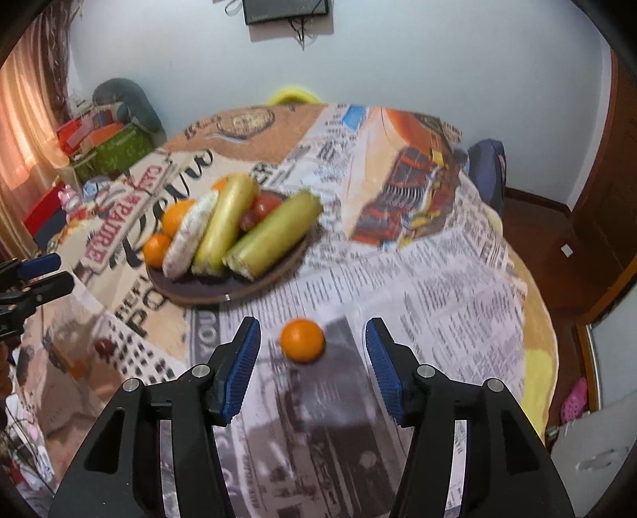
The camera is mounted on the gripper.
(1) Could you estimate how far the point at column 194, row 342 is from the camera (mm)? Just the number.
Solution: 193
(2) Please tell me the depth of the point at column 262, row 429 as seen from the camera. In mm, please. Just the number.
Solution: 150
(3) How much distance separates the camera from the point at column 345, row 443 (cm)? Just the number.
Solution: 13.8
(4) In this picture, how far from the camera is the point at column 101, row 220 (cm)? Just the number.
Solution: 30.7
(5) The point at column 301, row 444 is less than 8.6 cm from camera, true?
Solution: No.
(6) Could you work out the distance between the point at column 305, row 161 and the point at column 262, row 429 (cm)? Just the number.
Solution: 37.3
